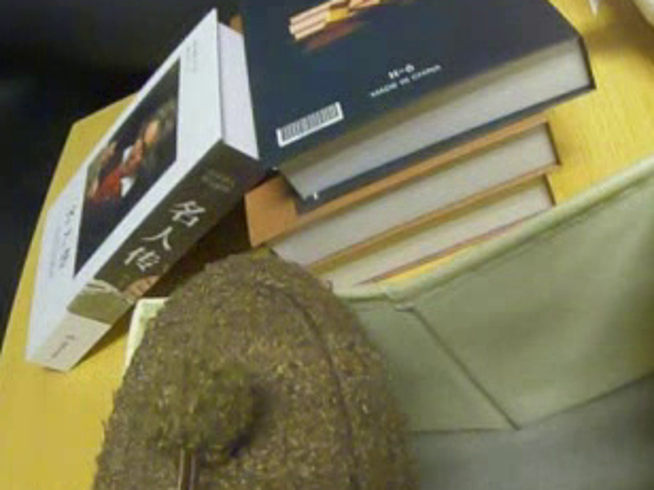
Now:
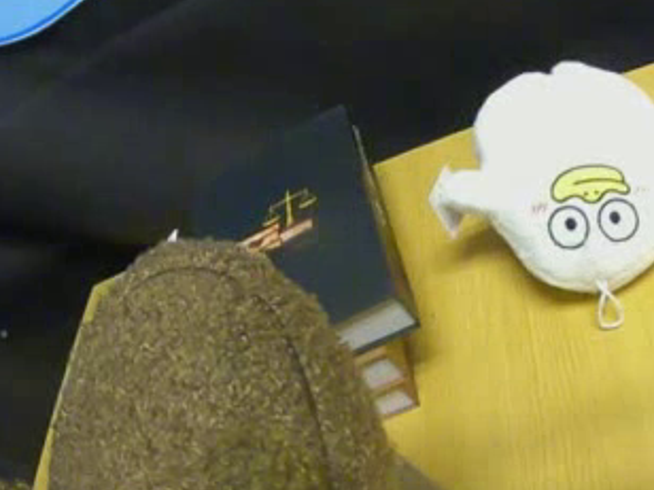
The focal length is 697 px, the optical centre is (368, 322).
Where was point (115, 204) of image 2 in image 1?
[114, 19]
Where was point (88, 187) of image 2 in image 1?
[80, 1]
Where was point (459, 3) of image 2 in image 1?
out of view
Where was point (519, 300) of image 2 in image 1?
out of view
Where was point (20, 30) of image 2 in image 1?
out of view
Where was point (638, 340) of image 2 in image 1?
out of view
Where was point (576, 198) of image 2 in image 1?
out of view
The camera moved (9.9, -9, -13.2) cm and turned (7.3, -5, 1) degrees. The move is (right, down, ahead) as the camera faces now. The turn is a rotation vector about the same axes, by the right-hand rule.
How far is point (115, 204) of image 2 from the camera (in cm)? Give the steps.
Same point in image 1: (114, 19)
Lens distortion: too large to triangulate
Depth ~ 80.8 cm
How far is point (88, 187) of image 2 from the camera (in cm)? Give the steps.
Same point in image 1: (80, 1)
Lens distortion: too large to triangulate
Depth ~ 78.4 cm
